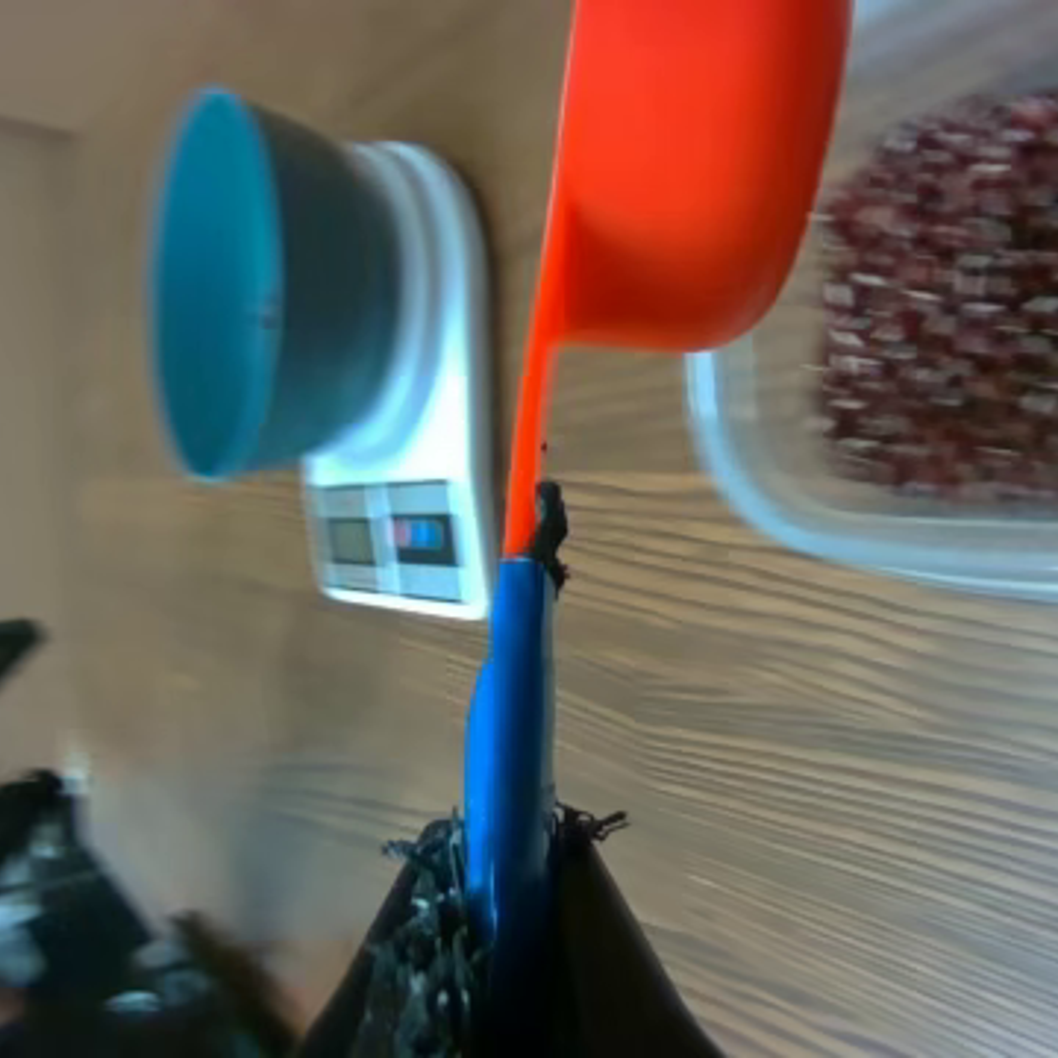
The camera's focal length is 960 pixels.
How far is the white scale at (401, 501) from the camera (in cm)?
44.1
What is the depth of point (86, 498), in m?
1.048
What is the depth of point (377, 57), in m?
0.502
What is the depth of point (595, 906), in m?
0.072
